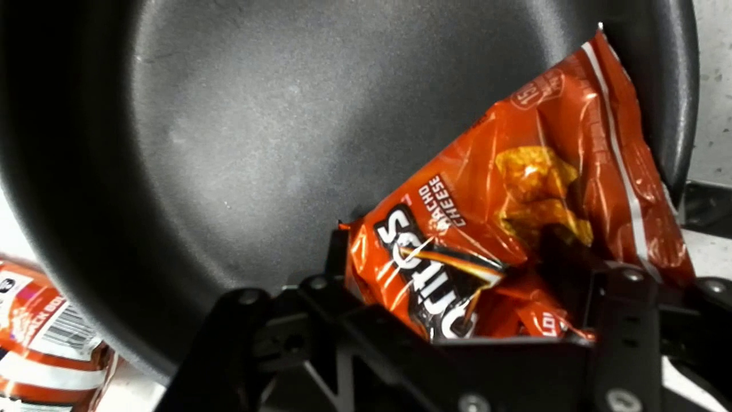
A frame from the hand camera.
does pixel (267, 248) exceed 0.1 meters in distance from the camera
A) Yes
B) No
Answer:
A)
